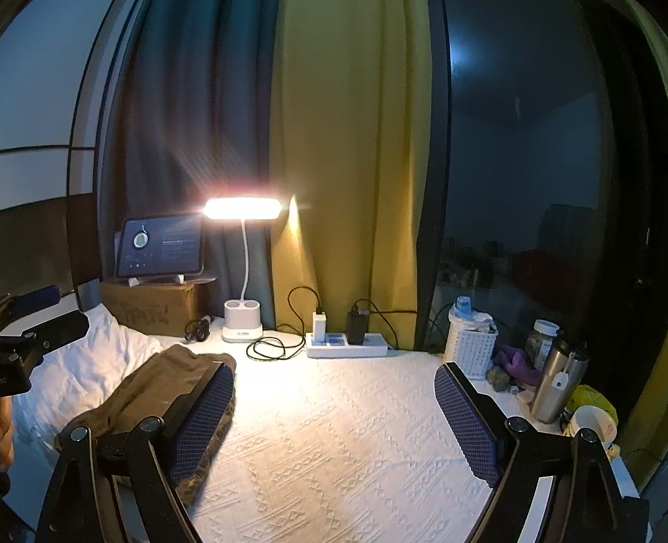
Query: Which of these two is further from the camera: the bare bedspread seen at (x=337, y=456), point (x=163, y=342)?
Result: point (x=163, y=342)
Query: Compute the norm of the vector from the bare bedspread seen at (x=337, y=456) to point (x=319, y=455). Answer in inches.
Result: approx. 1.0 inches
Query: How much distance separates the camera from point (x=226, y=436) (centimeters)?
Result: approx. 35.2 centimeters
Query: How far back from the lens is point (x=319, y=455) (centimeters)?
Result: approx. 34.0 centimeters
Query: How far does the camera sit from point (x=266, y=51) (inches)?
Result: approx. 18.5 inches
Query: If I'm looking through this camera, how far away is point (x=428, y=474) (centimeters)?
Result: approx. 29.7 centimeters
